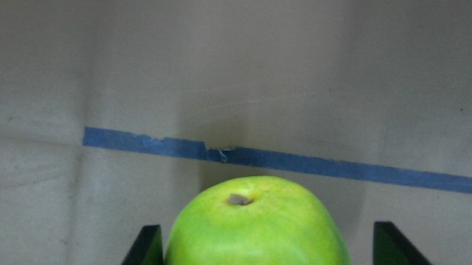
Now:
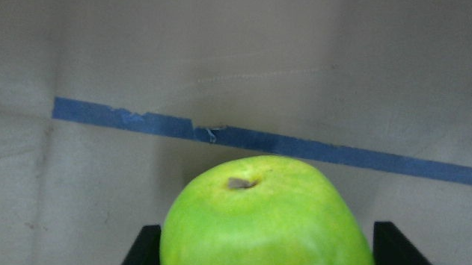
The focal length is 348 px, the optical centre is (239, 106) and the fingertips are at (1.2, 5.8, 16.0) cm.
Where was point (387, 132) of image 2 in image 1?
[383, 147]
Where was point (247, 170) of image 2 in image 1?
[248, 188]
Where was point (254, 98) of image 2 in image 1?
[260, 120]
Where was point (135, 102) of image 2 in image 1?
[154, 129]
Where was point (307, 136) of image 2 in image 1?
[309, 153]
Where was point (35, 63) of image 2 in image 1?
[67, 98]
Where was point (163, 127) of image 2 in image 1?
[179, 149]
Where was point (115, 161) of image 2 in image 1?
[138, 181]
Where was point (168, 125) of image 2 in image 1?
[184, 147]
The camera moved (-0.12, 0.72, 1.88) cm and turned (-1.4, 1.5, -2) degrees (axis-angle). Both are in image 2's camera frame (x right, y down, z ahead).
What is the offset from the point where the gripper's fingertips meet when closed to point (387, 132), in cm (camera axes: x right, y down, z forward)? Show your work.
In image 1: (383, 147)
Lens distortion: small
Corrected for the turn = (383, 147) rotated by (1.4, -1.5, 2) degrees = (371, 143)
Disparity in x = 371 - 387 = -16 px
Pixels from centre = 371 - 239 = 132 px
Depth = (focal length * move right - pixels from centre * move ahead) / disparity = (348 * (-0.12) - 132 * 1.88) / (-16) = (-41.76 - 248.16) / (-16) = -289.92 / (-16) = 18.1 cm
Right of the camera = (x - centre x) * depth / focal length = (387 - 239) * 18.1 / 348 = 7.7 cm
Down from the camera = (y - centre y) * depth / focal length = (132 - 106) * 18.1 / 348 = 1.4 cm
From the fingertips = (right, down, depth) - fingertips = (7.7, 1.4, 18.1) - (1.2, 5.8, 16.0) = (6.5, -4.4, 2.1) cm
Between the fingers? no
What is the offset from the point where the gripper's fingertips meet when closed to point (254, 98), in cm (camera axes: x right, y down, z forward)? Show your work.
In image 1: (260, 120)
Lens distortion: small
Corrected for the turn = (260, 120) rotated by (1.4, -1.5, 2) degrees = (251, 112)
Disparity in y = 112 - 98 = 14 px
Pixels from centre = 112 - 106 = 6 px
Depth = (focal length * move down - pixels from centre * move ahead) / disparity = (348 * 0.72 - 6 * 1.88) / 14 = (250.56 - 11.28) / 14 = 239.28 / 14 = 17.1 cm
Right of the camera = (x - centre x) * depth / focal length = (254 - 239) * 17.1 / 348 = 0.7 cm
Down from the camera = (y - centre y) * depth / focal length = (98 - 106) * 17.1 / 348 = -0.4 cm
From the fingertips = (right, down, depth) - fingertips = (0.7, -0.4, 17.1) - (1.2, 5.8, 16.0) = (-0.5, -6.2, 1.1) cm
Between the fingers? no
